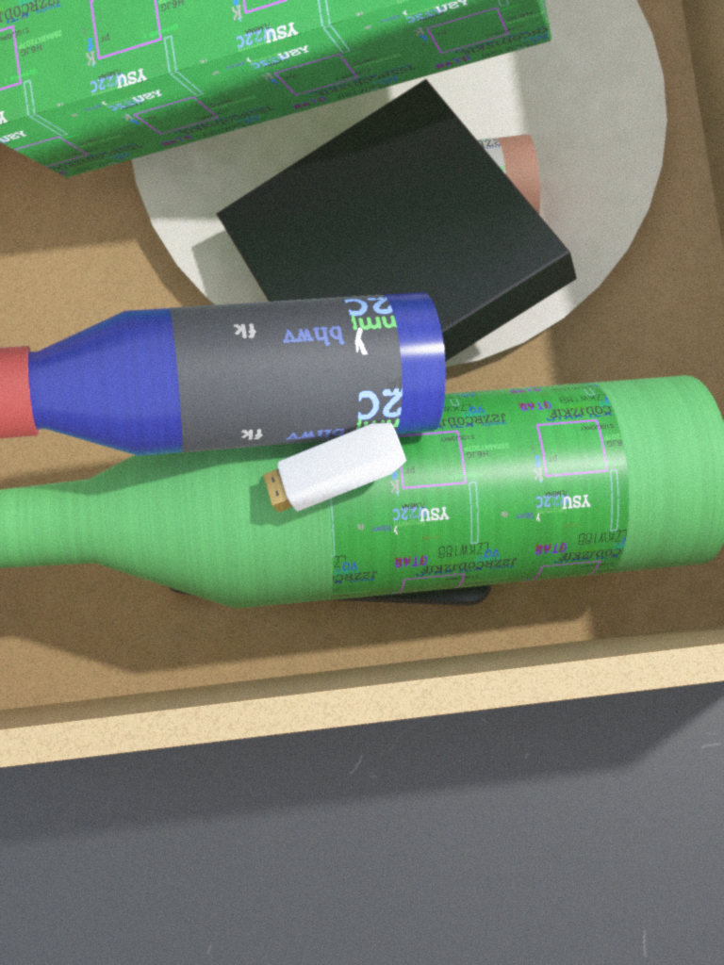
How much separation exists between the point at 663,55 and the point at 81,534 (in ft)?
1.25

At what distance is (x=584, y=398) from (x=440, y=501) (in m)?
0.07

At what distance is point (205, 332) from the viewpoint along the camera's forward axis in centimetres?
37.1

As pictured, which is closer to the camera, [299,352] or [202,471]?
[299,352]

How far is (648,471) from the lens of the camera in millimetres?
419

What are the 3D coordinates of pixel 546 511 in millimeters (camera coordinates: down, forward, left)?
(10, 416, -67)

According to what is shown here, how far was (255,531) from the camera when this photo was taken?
40.3 centimetres

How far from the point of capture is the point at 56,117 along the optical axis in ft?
1.47

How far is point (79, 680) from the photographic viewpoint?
0.54 metres

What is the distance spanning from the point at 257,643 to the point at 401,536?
151 millimetres

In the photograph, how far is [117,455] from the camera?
549 mm

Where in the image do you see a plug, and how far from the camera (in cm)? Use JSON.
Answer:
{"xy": [335, 467], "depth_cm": 38.3}

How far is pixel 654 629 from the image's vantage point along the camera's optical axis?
21.13 inches

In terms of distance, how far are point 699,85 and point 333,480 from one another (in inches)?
12.74

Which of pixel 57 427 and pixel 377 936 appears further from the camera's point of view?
pixel 377 936

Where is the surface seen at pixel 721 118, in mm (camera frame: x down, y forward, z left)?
(-173, 542, -171)

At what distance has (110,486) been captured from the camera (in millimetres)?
418

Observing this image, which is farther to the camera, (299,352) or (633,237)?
(633,237)
